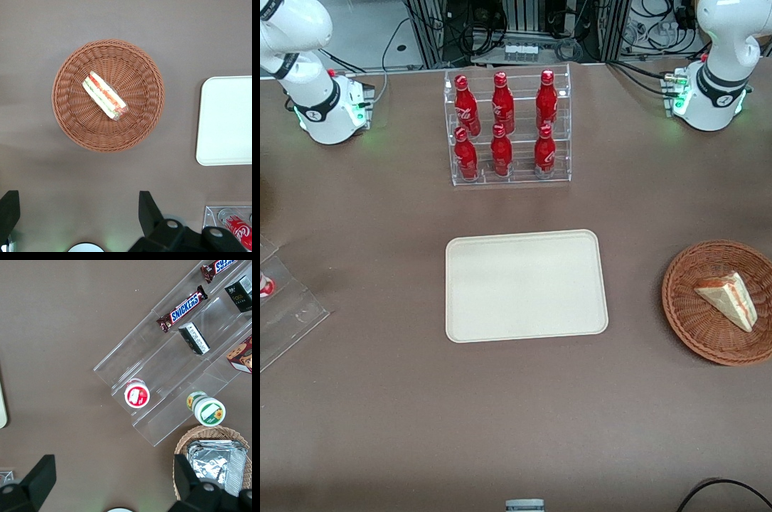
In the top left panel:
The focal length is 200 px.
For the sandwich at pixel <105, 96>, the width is 51 mm.
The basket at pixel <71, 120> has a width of 293 mm.
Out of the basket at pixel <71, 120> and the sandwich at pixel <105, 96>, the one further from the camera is the basket.
